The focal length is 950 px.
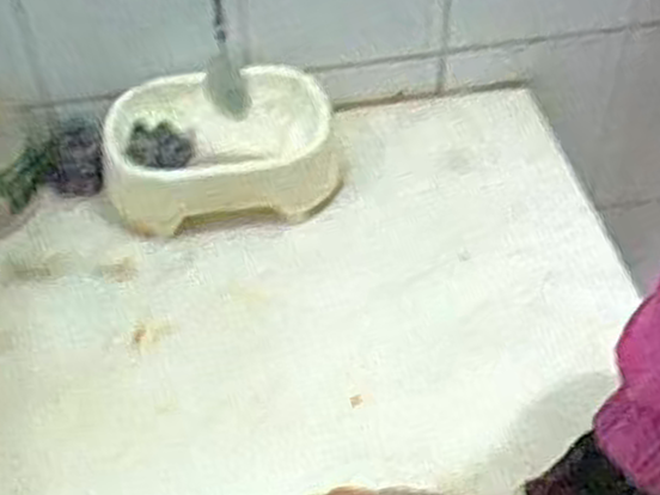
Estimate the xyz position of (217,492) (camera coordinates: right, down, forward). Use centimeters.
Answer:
(-6.3, 13.6, 52.8)

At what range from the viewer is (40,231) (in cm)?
65.9

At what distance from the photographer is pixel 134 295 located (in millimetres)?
627

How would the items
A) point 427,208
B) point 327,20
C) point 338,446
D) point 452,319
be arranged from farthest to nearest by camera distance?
1. point 327,20
2. point 427,208
3. point 452,319
4. point 338,446

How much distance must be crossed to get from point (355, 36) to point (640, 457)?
1.632 feet

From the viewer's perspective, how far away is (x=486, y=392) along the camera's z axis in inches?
22.72

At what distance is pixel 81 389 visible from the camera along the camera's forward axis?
58.5 cm

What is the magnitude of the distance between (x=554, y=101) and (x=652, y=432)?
1.358 ft

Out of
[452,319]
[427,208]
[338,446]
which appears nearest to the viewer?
[338,446]

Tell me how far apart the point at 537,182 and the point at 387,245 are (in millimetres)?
122

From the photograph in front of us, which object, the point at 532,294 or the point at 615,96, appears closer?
the point at 532,294

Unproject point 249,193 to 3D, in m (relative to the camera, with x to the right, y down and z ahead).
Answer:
(-0.055, -0.037, 0.645)

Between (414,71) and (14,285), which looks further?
(414,71)

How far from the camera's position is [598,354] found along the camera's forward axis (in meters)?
0.586

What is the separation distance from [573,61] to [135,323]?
0.397 m

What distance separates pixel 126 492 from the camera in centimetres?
52.9

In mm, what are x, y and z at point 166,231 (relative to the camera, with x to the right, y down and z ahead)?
(-113, -11, 656)

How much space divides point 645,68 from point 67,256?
478mm

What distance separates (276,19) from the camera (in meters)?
0.764

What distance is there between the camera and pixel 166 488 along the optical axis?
531mm

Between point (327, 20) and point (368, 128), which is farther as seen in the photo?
point (327, 20)

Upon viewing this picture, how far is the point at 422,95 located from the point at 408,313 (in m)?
0.211

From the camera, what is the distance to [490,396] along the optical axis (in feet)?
1.888
